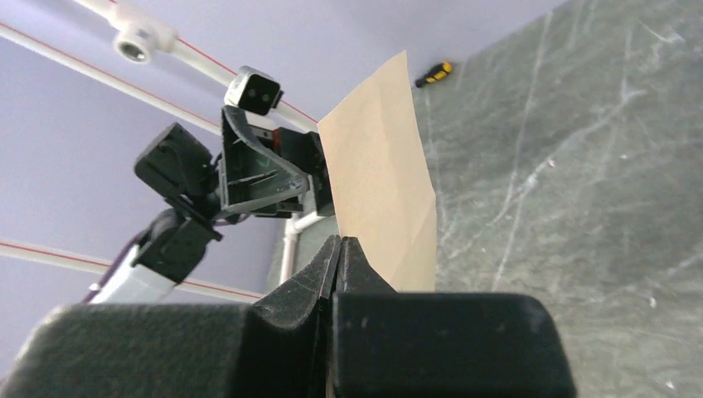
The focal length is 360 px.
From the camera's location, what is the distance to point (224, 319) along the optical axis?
3.2cm

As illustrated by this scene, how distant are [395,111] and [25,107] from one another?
94.2 cm

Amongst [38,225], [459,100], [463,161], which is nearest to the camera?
[463,161]

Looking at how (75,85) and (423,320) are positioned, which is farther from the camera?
(75,85)

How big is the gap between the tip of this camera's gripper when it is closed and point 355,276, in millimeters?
54

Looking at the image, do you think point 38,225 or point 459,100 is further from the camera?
point 38,225

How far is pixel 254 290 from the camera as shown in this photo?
968 mm

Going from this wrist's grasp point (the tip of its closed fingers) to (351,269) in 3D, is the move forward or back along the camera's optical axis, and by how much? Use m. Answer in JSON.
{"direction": "back", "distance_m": 0.048}

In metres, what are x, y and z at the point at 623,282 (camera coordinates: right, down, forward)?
(0.260, 0.083, 0.348)

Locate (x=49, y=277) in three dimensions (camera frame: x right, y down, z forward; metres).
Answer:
(-0.627, 0.162, 0.722)

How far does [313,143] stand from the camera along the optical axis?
0.414m

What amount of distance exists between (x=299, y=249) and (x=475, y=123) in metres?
0.522

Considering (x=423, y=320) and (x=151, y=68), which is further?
(x=151, y=68)

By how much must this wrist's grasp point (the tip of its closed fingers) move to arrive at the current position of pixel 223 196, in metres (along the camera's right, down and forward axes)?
(-0.115, -0.019, 0.172)

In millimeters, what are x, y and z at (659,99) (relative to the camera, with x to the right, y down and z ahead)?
(322, -105, 379)

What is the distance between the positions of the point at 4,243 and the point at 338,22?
638mm

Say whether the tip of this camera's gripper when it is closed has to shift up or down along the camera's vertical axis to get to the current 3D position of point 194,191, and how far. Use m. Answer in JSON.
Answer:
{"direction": "up", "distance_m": 0.025}

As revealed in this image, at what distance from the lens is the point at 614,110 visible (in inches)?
16.19

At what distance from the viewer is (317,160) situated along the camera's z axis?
40.9cm

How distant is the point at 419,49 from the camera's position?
65.4 centimetres

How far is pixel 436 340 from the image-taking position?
0.102ft

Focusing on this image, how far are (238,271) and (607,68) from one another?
0.889 meters

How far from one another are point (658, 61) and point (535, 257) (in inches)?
10.01

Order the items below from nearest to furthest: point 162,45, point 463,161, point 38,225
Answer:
point 162,45 < point 463,161 < point 38,225

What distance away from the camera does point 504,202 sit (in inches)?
19.09

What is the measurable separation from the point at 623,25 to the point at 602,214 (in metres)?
0.246

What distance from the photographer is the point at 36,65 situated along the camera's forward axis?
0.788 metres
